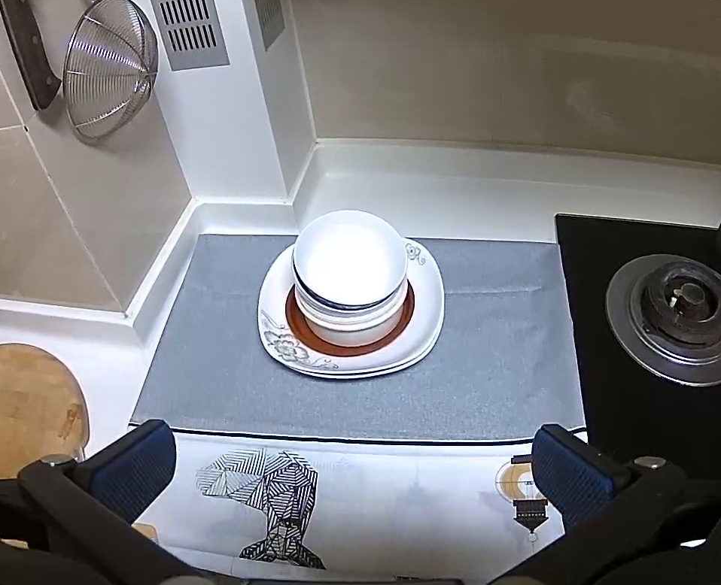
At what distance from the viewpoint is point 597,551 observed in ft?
0.222

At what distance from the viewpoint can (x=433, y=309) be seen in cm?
63.4

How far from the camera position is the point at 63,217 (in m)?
0.530

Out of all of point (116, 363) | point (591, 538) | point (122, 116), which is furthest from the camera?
point (116, 363)

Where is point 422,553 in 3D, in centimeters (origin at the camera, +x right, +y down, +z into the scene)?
(5.7, 23.8, 47.3)

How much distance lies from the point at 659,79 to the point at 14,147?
0.789m

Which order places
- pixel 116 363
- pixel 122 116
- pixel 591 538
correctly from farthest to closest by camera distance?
pixel 116 363, pixel 122 116, pixel 591 538

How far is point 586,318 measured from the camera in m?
0.630

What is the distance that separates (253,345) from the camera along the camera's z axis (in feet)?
2.139

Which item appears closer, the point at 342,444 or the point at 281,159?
the point at 342,444

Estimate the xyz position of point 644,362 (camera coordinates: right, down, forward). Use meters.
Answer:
(0.321, 0.079, 0.577)

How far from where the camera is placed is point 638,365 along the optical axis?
57.8 centimetres

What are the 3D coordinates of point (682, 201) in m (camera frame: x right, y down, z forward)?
(0.494, -0.141, 0.758)

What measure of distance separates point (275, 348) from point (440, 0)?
0.481m

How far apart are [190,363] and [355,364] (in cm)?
19.9

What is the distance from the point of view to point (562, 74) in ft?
2.265

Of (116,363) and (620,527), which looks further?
(116,363)

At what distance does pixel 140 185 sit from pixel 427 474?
0.473 meters

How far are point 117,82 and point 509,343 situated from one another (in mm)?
510

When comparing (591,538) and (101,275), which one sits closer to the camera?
(591,538)

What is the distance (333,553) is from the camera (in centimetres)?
47.6

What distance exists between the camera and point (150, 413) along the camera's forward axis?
0.600 meters

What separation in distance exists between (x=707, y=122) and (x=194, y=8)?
709 mm
